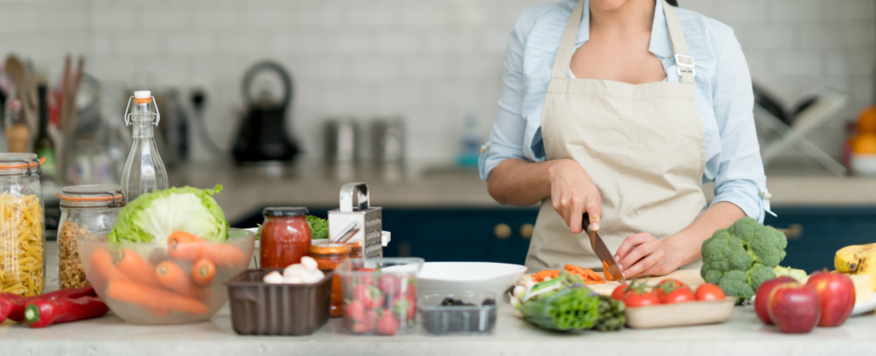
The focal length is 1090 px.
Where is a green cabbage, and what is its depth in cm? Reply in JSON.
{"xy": [171, 216], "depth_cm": 179.8}
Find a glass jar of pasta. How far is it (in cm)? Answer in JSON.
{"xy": [83, 222], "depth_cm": 195.6}
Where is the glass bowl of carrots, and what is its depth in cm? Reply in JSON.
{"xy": [165, 275], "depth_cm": 175.8}
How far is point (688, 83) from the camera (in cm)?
252.5
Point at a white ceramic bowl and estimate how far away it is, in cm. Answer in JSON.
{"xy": [467, 276], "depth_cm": 201.4}
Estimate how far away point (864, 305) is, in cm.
185.9
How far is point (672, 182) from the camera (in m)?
2.573
